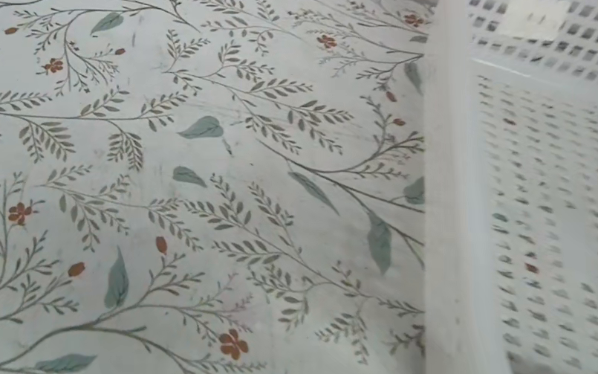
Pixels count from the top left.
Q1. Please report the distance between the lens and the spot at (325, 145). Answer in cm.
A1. approximately 35 cm

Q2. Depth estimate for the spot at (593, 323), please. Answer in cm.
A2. approximately 35 cm

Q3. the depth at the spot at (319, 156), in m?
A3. approximately 0.35 m

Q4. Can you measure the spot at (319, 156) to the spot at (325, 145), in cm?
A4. approximately 1 cm

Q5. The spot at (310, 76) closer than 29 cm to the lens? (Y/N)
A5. N

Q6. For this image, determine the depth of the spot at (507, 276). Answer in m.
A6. approximately 0.34 m

